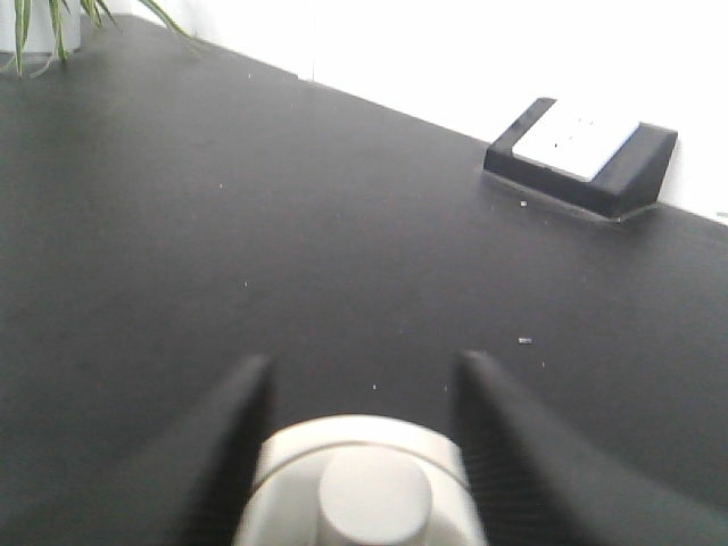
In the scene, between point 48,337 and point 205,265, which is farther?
point 205,265

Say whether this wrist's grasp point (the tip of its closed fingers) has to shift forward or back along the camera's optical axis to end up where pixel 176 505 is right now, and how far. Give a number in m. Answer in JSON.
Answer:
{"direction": "back", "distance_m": 0.056}

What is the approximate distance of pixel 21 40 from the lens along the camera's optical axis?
772mm

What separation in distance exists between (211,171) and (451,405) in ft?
1.163

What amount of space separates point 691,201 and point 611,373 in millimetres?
302

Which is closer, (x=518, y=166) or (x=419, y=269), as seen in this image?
(x=419, y=269)

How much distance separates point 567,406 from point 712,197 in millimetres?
343

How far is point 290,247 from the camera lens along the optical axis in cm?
41.2

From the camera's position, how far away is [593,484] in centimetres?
7.3

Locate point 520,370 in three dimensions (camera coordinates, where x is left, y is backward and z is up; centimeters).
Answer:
(-8.6, -30.7, -6.3)

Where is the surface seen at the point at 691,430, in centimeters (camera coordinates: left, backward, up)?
(-16.0, -27.7, -8.6)

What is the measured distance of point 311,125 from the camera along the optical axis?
2.272ft

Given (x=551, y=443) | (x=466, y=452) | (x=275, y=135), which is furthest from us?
(x=275, y=135)

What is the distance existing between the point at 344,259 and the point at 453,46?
16.14 inches

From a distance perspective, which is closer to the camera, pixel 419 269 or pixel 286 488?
pixel 286 488

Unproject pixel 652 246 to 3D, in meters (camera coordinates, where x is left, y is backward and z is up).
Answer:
(-0.235, -0.459, 0.007)

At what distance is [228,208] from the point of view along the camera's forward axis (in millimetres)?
465

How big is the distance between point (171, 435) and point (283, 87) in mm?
836

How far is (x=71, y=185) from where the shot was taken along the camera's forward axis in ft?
1.574

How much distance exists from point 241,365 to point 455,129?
658 mm

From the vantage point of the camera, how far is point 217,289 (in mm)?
356

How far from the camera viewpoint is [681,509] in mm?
68

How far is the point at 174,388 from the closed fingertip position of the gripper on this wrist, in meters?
0.183

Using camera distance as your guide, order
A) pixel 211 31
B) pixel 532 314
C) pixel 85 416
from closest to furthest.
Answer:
pixel 85 416 → pixel 532 314 → pixel 211 31

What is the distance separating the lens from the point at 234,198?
1.590ft

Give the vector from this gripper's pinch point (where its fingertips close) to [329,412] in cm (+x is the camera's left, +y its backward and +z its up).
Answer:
(1.6, -14.8, -4.5)

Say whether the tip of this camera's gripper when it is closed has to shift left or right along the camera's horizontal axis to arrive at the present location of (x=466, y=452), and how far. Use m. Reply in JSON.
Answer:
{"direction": "right", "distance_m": 0.021}
